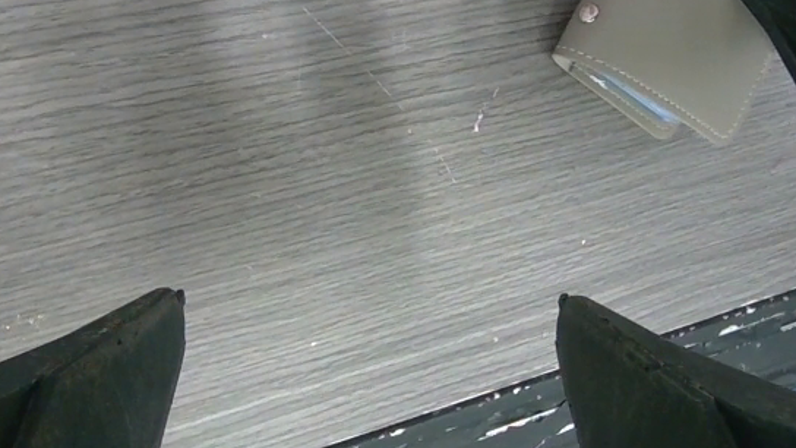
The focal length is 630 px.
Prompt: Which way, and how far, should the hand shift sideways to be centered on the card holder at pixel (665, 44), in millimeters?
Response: 96 right

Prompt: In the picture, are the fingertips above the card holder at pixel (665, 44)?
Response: no

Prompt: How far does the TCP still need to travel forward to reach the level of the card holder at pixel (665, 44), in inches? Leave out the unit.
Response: 3.8

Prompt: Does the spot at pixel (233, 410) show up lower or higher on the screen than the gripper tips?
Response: lower

